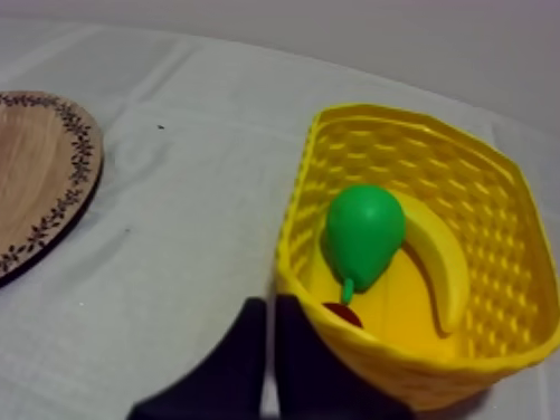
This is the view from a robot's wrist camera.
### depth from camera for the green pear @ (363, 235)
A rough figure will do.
318 mm or so.

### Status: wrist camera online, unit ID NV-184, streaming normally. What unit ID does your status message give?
NV-184

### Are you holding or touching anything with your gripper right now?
I don't appear to be holding anything.

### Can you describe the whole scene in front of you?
A yellow woven-look basket sits on a surface covered with a pale cloth, holding a green toy pear, a yellow toy banana and a partly hidden dark red object. At the left edge is part of a round wooden board with a dark leafy pattern around its rim. Dark gripper fingers show at the bottom of the view.

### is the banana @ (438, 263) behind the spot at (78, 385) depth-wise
yes

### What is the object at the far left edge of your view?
It is a round wooden board with a dark leafy pattern around its rim.

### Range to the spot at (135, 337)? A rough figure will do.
I'd say 281 mm.

